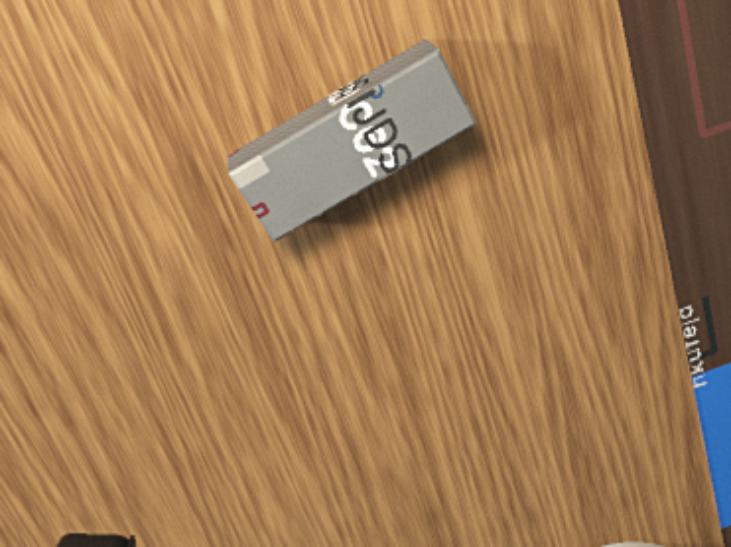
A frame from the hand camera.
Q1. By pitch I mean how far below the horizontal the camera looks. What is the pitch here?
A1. 66 degrees

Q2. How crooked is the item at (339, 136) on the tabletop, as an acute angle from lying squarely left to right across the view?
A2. 29 degrees

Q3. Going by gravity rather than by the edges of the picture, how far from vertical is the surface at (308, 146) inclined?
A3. 89 degrees

